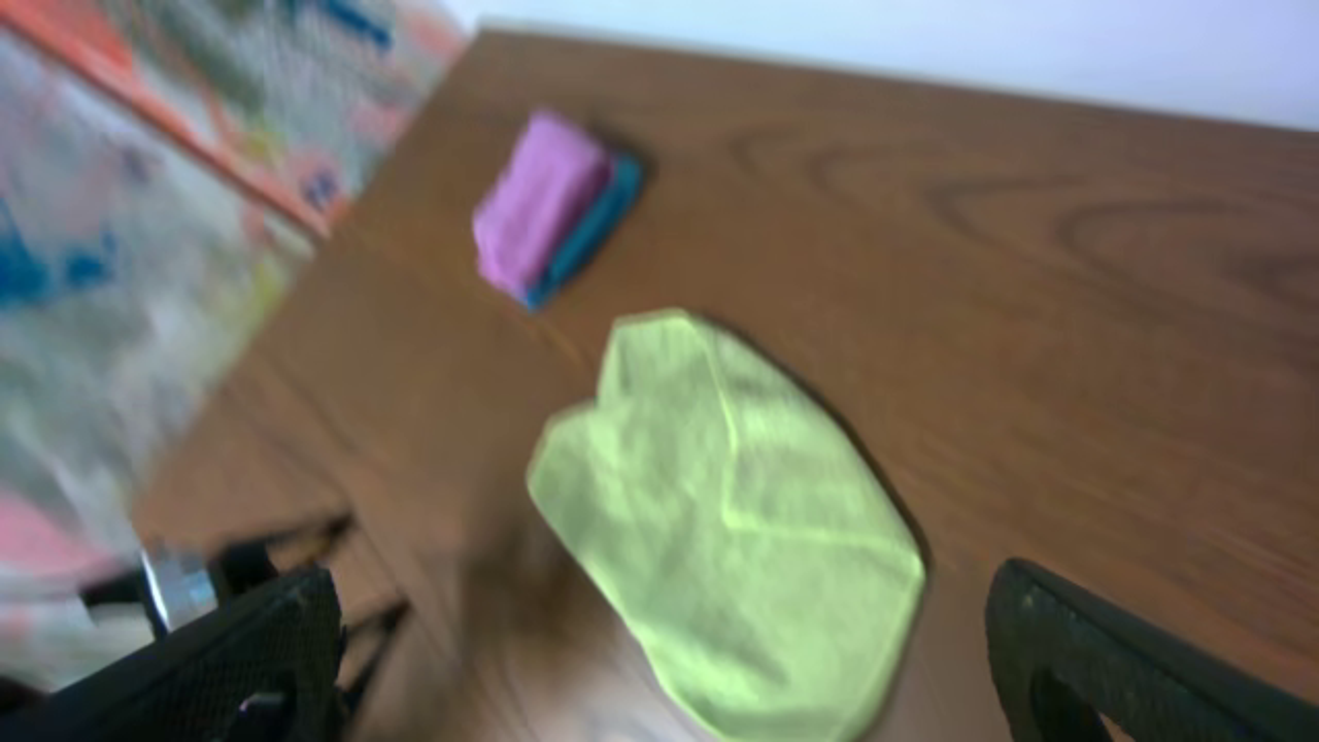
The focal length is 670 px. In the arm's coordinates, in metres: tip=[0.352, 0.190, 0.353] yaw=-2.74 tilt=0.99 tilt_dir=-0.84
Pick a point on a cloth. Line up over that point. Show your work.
Cloth: at (712, 501)
Spot straight below the gripper: (932, 695)
Gap right in the picture ≈ -0.130 m
Gap up in the picture ≈ 0.130 m
Picture right, in the arm's axes = (cos(yaw), sin(yaw)) = (cos(-2.74), sin(-2.74)) = (-0.920, -0.391)
Picture up, in the arm's axes = (-sin(yaw), cos(yaw)) = (0.391, -0.920)
Move = gap right × picture right + gap up × picture up = -0.130 × (-0.920, -0.391) + 0.130 × (0.391, -0.920) = (0.170, -0.069) m
New position = tip + move = (0.352, 0.190) + (0.170, -0.069) = (0.522, 0.121) m
Distance to move = √(0.170² + (-0.069)²) = 0.183 m
Lined up before moving (within 0.02 m)? 0.183 ≥ 0.02, so no
